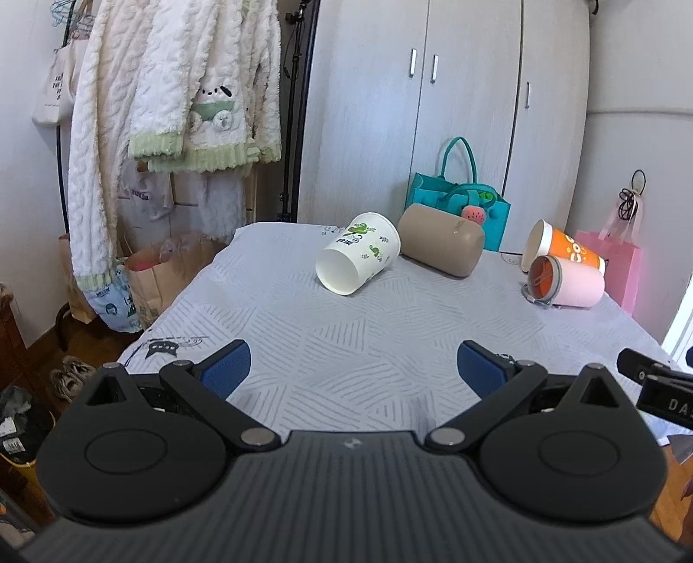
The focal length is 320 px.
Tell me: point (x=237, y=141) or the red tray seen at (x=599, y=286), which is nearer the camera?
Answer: Red tray not visible
Measure the straight-line distance from point (x=161, y=432) to point (x=234, y=262). (Unit: cm)
Answer: About 31.9 centimetres
which one is more distant the white paper cup seen at (x=358, y=259) or point (x=252, y=43)
Answer: Point (x=252, y=43)
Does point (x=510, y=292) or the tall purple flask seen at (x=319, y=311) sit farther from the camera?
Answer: Not visible
